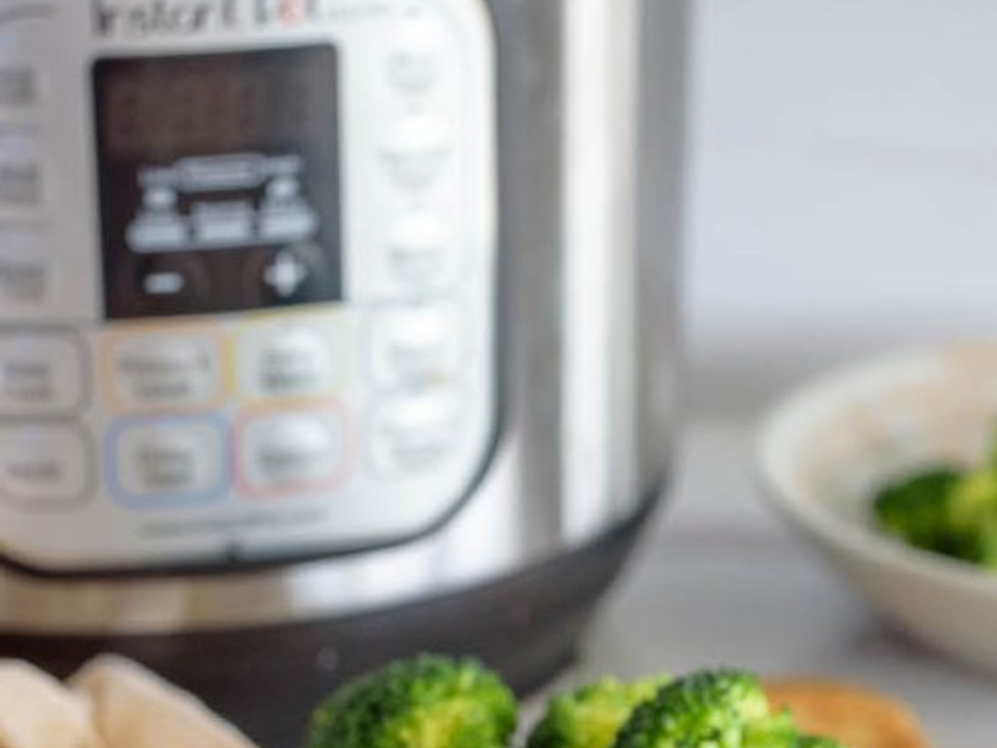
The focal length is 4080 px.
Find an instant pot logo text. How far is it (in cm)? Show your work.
Position in the image: (205, 13)
Endpoints: (94, 20), (318, 2)
Span in pixels = sqrt((318 - 94)**2 + (20 - 2)**2) = 225 px
Real span ~ 4.8 cm
Distance = focal length * real span / span in pixels = 4080 * 4.8 / 225 = 87.0 cm
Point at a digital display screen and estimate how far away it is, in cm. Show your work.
Position in the image: (219, 179)
Endpoints: (189, 313), (244, 50)
Span in pixels = sqrt((244 - 189)**2 + (313 - 50)**2) = 269 px
Real span ~ 5.8 cm
Distance = focal length * real span / span in pixels = 4080 * 5.8 / 269 = 88.0 cm
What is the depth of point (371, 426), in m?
0.910
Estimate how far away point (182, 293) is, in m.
0.886
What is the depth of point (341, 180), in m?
0.890
